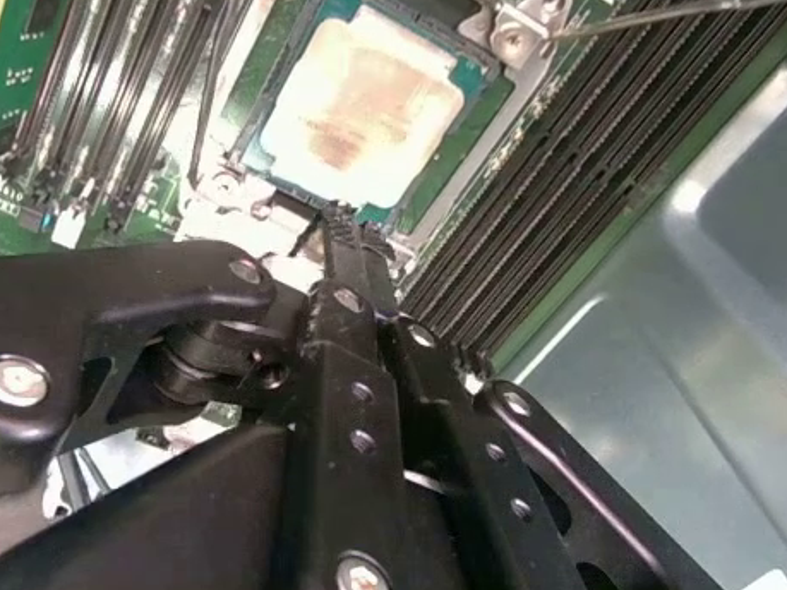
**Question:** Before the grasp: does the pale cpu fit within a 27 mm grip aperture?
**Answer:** no

